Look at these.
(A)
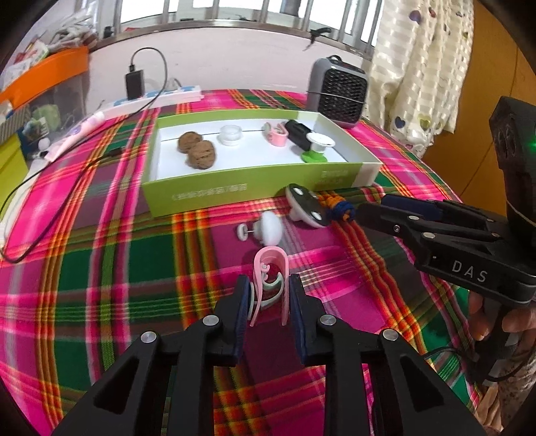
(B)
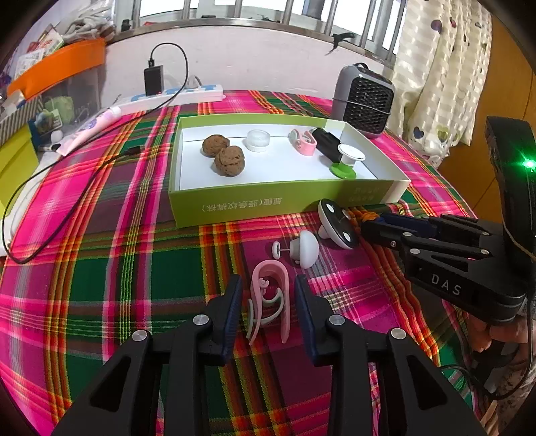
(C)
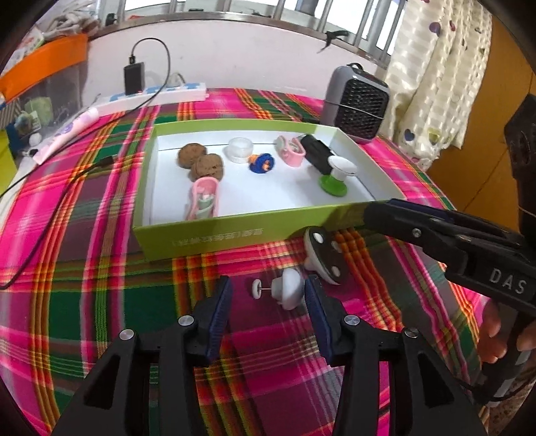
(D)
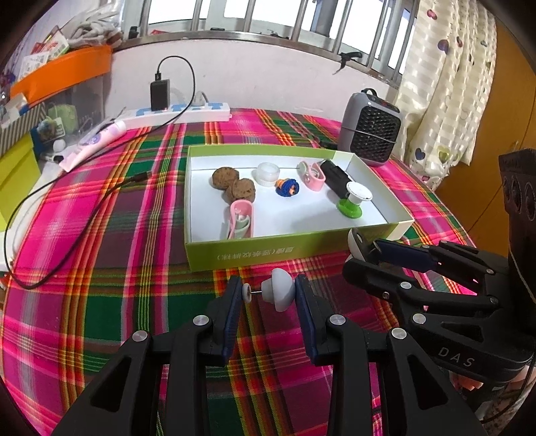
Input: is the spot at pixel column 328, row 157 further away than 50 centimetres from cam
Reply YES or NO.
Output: NO
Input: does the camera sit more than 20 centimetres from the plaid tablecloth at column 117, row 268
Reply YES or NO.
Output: NO
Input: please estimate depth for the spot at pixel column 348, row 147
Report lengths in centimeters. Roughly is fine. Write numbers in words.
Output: Thirty-two centimetres
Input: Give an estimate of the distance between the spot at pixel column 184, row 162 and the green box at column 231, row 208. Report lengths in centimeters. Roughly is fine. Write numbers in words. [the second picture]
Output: Ten centimetres
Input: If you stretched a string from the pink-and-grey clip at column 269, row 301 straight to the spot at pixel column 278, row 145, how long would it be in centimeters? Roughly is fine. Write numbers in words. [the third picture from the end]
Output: Twenty centimetres
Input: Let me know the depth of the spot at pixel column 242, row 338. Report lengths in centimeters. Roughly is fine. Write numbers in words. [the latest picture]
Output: Thirteen centimetres
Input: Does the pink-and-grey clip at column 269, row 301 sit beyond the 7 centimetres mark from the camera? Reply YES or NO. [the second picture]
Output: YES
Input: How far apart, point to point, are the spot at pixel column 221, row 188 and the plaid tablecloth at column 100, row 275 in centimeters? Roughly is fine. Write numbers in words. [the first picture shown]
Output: Twelve centimetres
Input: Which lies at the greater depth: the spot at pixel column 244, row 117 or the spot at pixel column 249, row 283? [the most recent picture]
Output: The spot at pixel column 244, row 117
